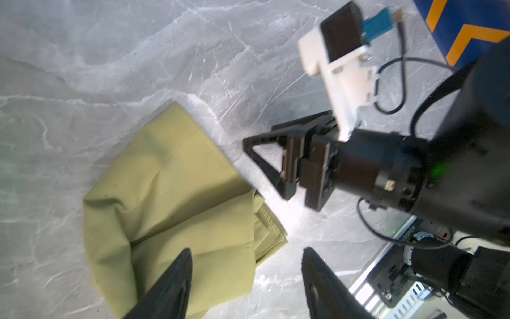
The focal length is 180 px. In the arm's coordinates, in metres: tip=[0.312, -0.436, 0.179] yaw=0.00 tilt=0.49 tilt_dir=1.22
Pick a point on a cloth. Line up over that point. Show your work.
Cloth: at (172, 198)
Spot straight below the gripper: (227, 199)
Offset right in the image ≈ -0.068 m
Offset up in the image ≈ 0.000 m
Image right, in the arm's axes = (cos(yaw), sin(yaw)) = (cos(0.00), sin(0.00)) = (1.000, 0.000)
Image up, in the arm's axes = (-sin(yaw), cos(yaw)) = (0.000, 1.000)
Move = offset right * image right + offset up * image up = -0.068 * (1.000, 0.000) + 0.000 * (0.000, 1.000) = (-0.068, 0.000) m
Target = tip + move = (0.312, -0.436) + (-0.068, 0.000) = (0.244, -0.436) m
Distance to move = sqrt((-0.068)^2 + 0.000^2) = 0.068 m
Lined up before moving (within 0.02 m)? 0.068 >= 0.02, so no
